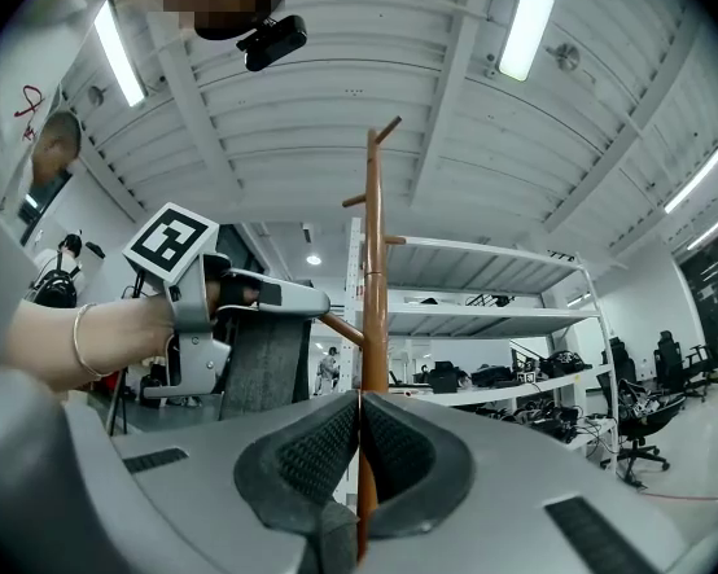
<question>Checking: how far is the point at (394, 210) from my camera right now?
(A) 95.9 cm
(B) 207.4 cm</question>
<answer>(B)</answer>
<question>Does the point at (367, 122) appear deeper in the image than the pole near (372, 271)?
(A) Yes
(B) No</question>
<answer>(A)</answer>
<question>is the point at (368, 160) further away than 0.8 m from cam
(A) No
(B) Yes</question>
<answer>(A)</answer>
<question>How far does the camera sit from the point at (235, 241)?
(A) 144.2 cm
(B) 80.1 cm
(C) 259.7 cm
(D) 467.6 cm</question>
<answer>(D)</answer>
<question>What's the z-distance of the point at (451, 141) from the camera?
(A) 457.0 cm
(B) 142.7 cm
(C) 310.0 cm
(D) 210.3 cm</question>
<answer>(B)</answer>
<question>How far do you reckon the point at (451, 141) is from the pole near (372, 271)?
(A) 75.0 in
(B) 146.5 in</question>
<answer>(A)</answer>
